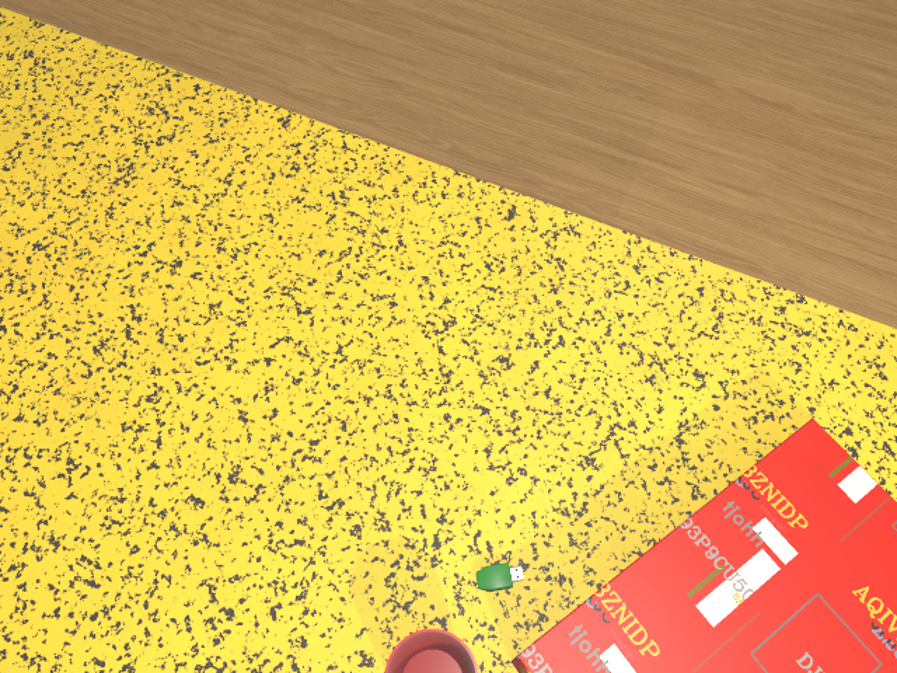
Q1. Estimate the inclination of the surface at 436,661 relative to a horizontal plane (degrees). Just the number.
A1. 0

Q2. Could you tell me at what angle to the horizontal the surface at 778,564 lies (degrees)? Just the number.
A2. 0

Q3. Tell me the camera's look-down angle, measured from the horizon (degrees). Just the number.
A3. 62

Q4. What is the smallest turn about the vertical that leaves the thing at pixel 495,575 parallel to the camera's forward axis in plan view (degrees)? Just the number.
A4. 80

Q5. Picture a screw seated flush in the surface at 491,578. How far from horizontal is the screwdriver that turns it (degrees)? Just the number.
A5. 87

